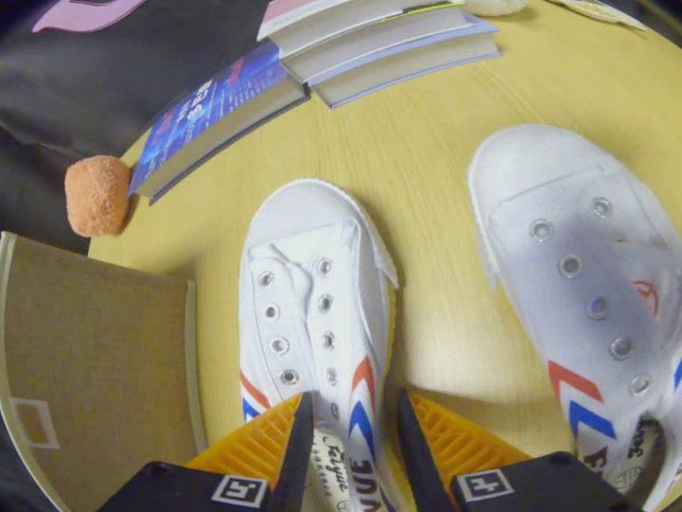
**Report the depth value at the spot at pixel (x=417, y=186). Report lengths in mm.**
Approx. 191mm

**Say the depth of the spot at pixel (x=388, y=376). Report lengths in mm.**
Approx. 162mm

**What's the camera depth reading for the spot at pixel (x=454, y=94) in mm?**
Approx. 197mm

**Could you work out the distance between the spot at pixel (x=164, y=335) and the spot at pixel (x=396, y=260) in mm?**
Approx. 201mm

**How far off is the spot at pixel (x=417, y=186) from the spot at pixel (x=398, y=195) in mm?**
Approx. 14mm

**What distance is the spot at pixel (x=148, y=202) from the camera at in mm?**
Approx. 386mm

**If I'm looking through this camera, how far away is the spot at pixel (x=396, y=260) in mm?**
Approx. 182mm

